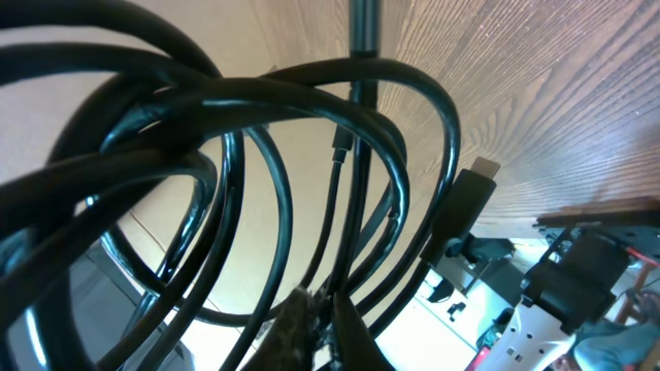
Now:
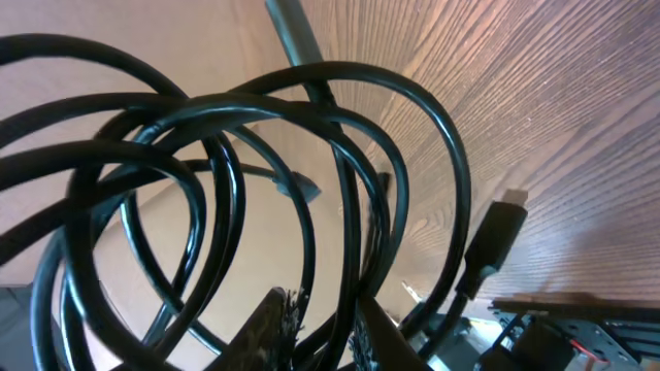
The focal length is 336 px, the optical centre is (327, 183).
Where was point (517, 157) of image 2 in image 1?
[563, 49]
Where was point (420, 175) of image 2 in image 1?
[451, 92]
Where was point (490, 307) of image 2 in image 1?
[535, 225]
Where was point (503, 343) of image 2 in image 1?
[551, 257]
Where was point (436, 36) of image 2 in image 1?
out of view
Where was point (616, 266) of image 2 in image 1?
out of view
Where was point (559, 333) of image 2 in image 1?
[613, 242]
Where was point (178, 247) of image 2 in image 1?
hidden
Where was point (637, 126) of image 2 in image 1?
out of view
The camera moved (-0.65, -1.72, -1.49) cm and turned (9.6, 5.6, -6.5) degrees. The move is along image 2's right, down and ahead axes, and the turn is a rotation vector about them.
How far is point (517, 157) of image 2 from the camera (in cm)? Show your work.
Match in image 1: (563, 49)
Lens distortion: small
With the camera's turn undone = (563, 49) rotated by (-9.6, -5.6, 6.5) degrees = (517, 139)
Shift in y = 139 − 157 = -18 px
Pixels from centre = 139 − 183 = -44 px
Depth = (focal length × move down − pixels from centre × move ahead) / shift = (336 × (-1.72) − (-44) × (-1.49)) / (-18) = (-577.92 − 65.56) / (-18) = -643.48 / (-18) = 35.7 cm
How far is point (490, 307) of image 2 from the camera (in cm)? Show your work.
Match in image 1: (535, 225)
Lens distortion: small
With the camera's turn undone = (535, 225) rotated by (-9.6, -5.6, 6.5) degrees = (490, 302)
Shift in y = 302 − 307 = -5 px, too small to triangulate
Depth by eye ≈ 61.9 cm
